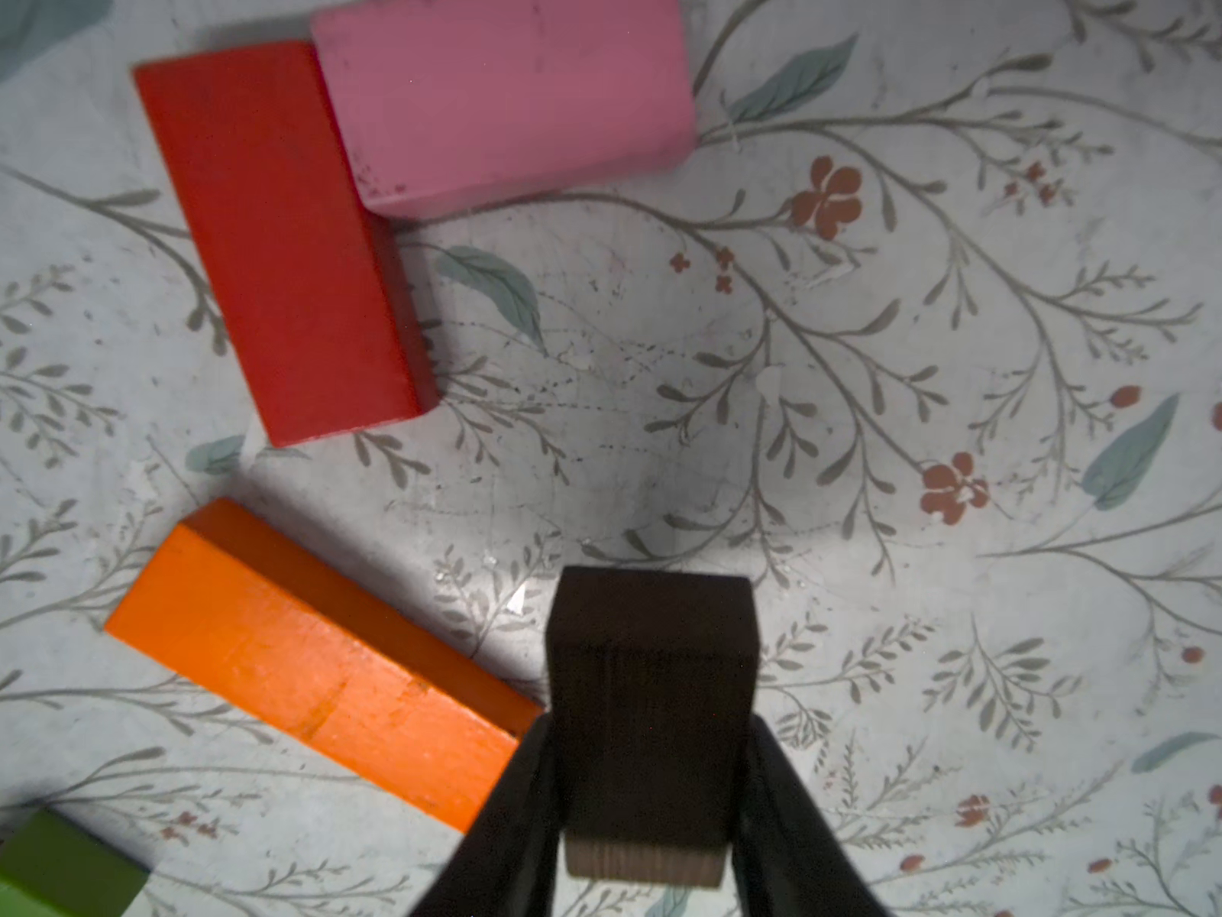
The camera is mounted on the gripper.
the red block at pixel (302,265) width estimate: 29 millimeters.
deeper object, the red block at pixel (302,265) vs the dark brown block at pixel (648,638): The red block.
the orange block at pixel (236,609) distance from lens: 106 millimeters.
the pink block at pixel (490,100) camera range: 88 millimeters.
